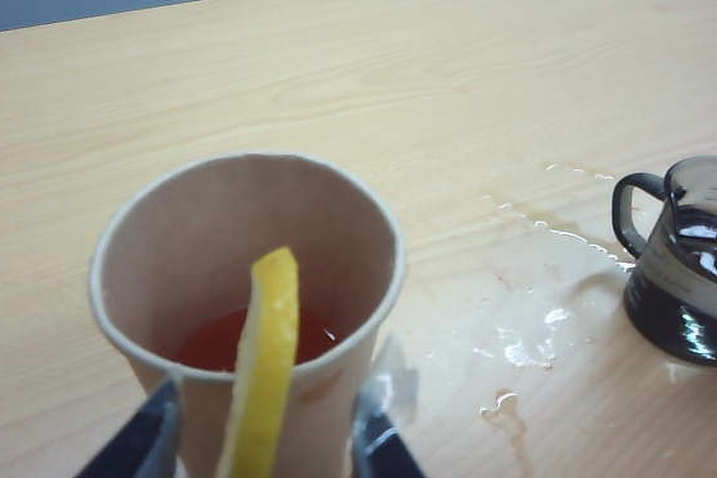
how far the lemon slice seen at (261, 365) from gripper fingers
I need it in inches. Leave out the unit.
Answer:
0.5
